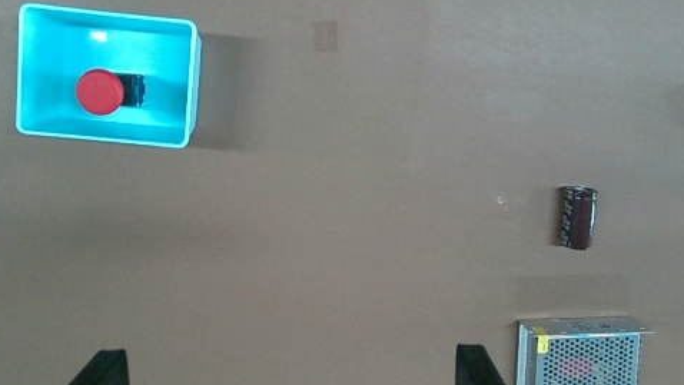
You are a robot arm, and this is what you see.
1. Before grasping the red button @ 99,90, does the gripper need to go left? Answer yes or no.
Yes.
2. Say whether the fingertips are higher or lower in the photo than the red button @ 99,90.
Lower.
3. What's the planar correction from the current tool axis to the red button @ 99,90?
Left: 7.1 in, up: 3.4 in.
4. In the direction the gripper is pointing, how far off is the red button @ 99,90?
About 11.8 in.
